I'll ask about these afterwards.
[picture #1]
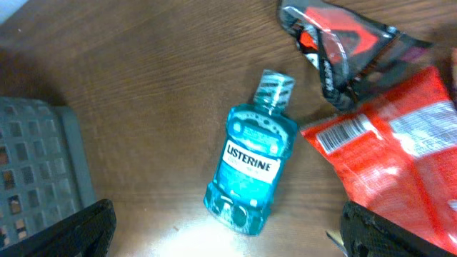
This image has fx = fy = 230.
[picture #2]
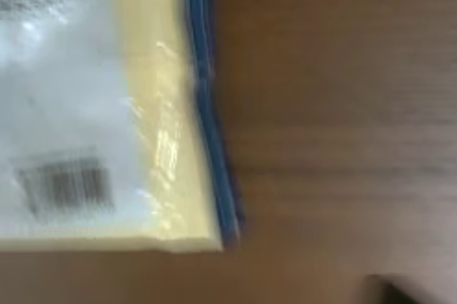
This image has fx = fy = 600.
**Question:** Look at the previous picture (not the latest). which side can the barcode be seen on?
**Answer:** right

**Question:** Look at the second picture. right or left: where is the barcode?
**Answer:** left

